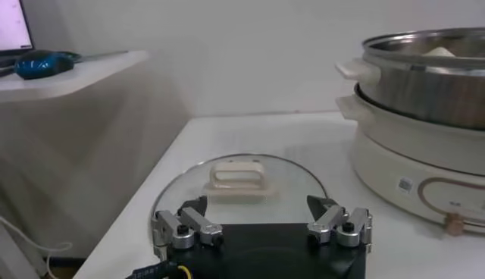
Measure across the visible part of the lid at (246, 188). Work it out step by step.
Physical span ~ 28.2 cm
Edge pixels: (165, 188), (323, 188)
Apparent span = 323 - 165 = 158 px
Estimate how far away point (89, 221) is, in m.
1.010
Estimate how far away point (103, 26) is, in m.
0.674
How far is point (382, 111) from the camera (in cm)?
33.5
